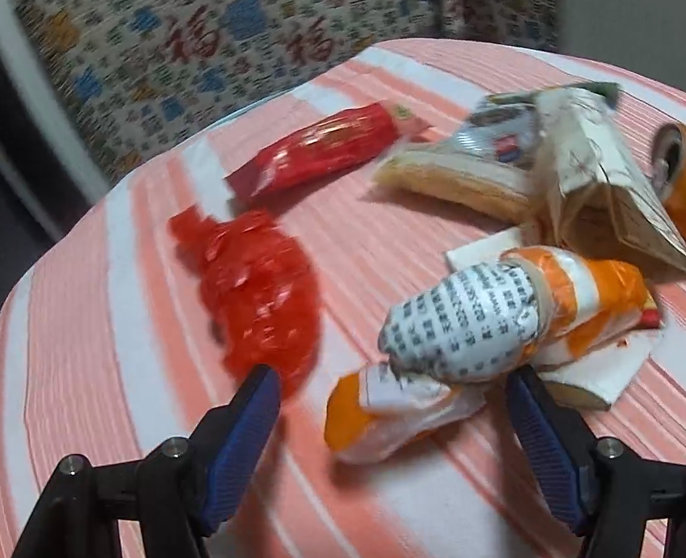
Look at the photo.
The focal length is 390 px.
(1) What's the straight distance from the point at (x=251, y=538) over to the point at (x=458, y=78), in centimeters? Number only.
Solution: 34.2
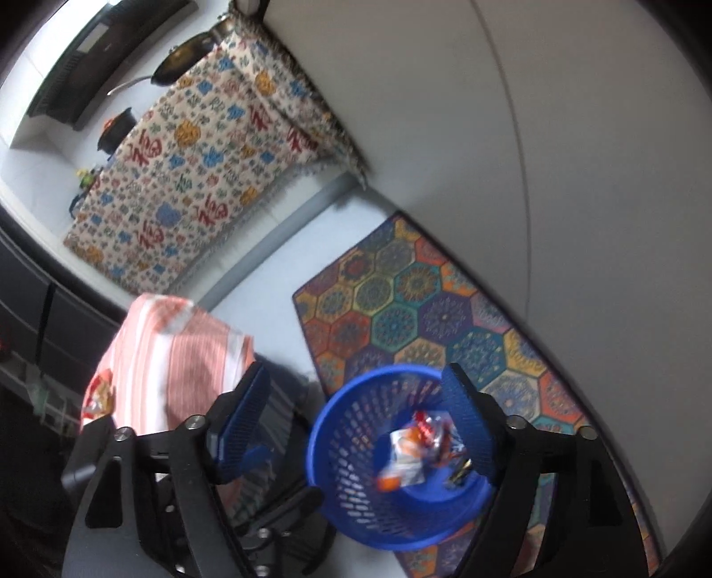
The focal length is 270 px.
(2) What's the straight distance from the point at (x=406, y=381) over to the point at (x=439, y=235), in centimeters? Number only.
Solution: 35.2
